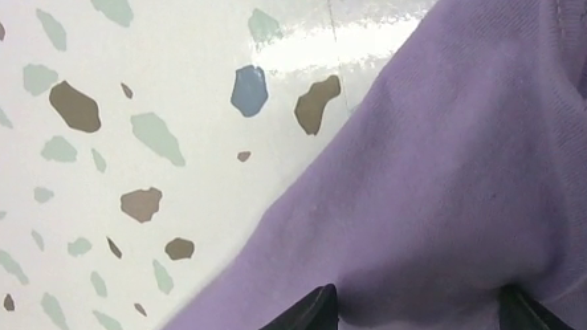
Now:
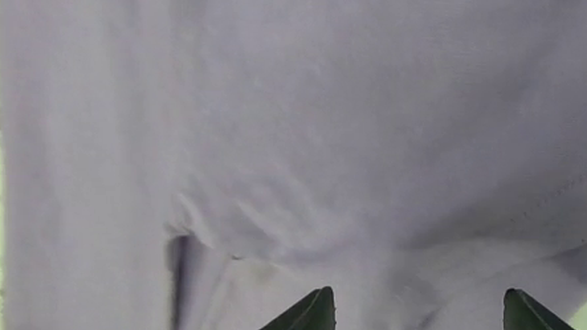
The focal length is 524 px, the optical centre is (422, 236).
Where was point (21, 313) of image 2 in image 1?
out of view
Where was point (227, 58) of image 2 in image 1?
out of view
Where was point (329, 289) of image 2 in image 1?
on the gripper
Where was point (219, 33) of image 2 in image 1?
out of view
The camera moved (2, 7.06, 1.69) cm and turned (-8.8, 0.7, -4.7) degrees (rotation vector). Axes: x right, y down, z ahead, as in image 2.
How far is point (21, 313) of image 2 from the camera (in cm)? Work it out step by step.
Match in image 1: out of view, so can't triangulate
Estimated depth ≈ 30.3 cm
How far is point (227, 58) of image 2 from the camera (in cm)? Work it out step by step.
Match in image 1: out of view, so can't triangulate
Estimated depth ≈ 17.5 cm
